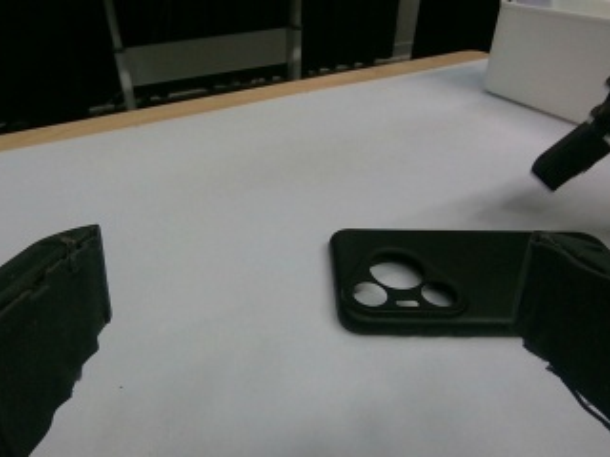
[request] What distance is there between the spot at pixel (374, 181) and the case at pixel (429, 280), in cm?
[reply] 12.2cm
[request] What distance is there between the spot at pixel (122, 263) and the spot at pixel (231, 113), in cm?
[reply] 24.5cm
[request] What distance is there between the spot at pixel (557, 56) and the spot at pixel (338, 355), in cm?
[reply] 38.9cm
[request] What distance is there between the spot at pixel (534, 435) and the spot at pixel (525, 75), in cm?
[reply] 39.3cm
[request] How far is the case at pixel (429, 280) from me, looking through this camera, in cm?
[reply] 22.7cm
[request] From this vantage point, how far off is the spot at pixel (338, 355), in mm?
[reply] 199mm
